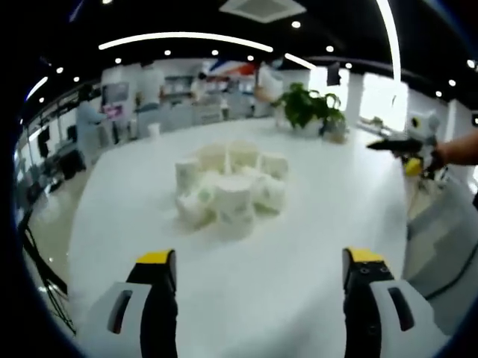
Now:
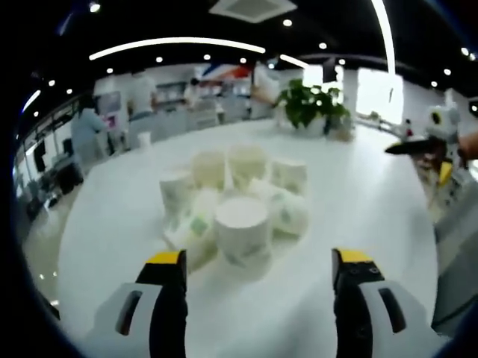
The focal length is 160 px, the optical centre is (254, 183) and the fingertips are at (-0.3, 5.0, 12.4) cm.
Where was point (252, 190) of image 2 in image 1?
[243, 173]
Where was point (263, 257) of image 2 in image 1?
[246, 219]
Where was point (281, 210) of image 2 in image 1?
[263, 189]
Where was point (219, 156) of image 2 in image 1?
[222, 149]
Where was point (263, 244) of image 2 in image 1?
[245, 207]
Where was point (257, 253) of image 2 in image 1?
[242, 213]
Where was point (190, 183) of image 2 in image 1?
[198, 166]
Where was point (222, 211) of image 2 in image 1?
[222, 182]
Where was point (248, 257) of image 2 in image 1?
[235, 215]
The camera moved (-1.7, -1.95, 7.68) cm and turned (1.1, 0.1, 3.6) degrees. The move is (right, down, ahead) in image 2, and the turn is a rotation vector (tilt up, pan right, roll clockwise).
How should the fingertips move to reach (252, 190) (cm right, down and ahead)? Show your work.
Same point in image 1: (243, 173)
Lens distortion: small
Without the rotation = (243, 173) rotated by (-1.1, -0.1, -3.6) degrees = (242, 177)
Disparity in y = 177 − 190 = -13 px
Pixels from centre = 177 − 183 = -6 px
Depth = (focal length × move down − pixels from centre × move ahead) / disparity = (160 × (-1.95) − (-6) × 7.68) / (-13) = (-312 − (-46.08)) / (-13) = -265.92 / (-13) = 20.5 cm
Right of the camera = (x − centre x) × depth / focal length = (252 − 254) × 20.5 / 160 = -0.3 cm
Down from the camera = (y − centre y) × depth / focal length = (190 − 183) × 20.5 / 160 = 0.9 cm
From the fingertips = (right, down, depth) − fingertips = (-0.3, 0.9, 20.5) − (-0.3, 5.0, 12.4) = (0.0, -4.1, 8.1) cm
Between the fingers? no
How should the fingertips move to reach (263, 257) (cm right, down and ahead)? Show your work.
Same point in image 1: (246, 219)
Lens distortion: too large to triangulate
Estimated depth ≈ 15.1 cm
Right of the camera ≈ 0.9 cm
Down from the camera ≈ 7.6 cm
From the fingertips = (right, down, depth) − fingertips = (0.9, 7.6, 15.1) − (-0.3, 5.0, 12.4) = (1.2, 2.6, 2.7) cm
Between the fingers? no
